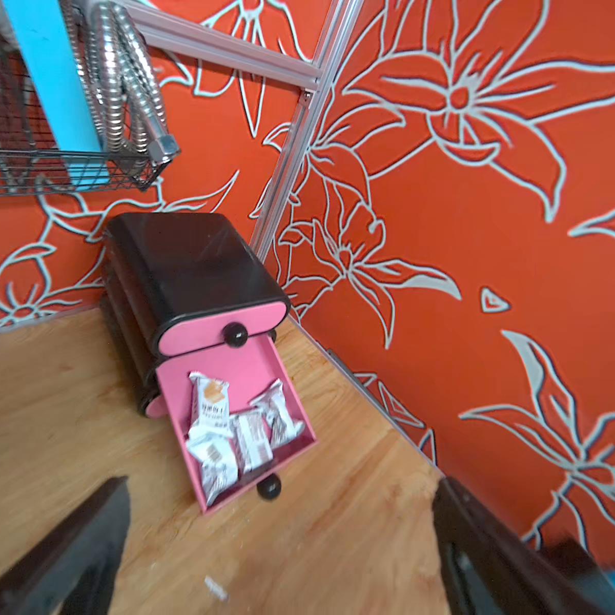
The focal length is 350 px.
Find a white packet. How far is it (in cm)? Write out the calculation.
Position in the image: (211, 402)
Opposite edges: (209, 377), (209, 432)
Apparent span = 432 - 377 = 55 px
Actual span ~ 6.6 cm
Distance from the camera = focal length * actual span / apparent span = 350 * 6.6 / 55 = 42.0 cm
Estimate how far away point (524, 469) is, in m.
0.55
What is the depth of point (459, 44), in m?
0.48
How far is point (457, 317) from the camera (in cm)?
56.5
